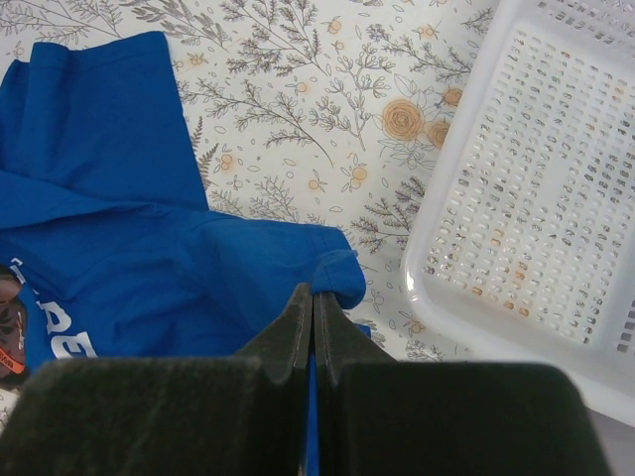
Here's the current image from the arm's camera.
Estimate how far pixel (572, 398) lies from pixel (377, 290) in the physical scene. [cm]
The real-world distance between pixel (377, 290) and pixel (572, 398) is approximately 31.2 centimeters.
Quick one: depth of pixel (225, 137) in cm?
The estimated depth of pixel (225, 137) from the camera is 33.9 centimeters.
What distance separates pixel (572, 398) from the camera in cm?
The camera is separated from pixel (572, 398) by 3.3 centimeters.
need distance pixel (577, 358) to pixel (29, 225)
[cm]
In the real scene, pixel (577, 358) and pixel (29, 225) are separated by 46.4 centimeters, point to point.
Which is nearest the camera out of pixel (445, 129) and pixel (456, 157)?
Between pixel (445, 129) and pixel (456, 157), the one that comes first in depth is pixel (456, 157).
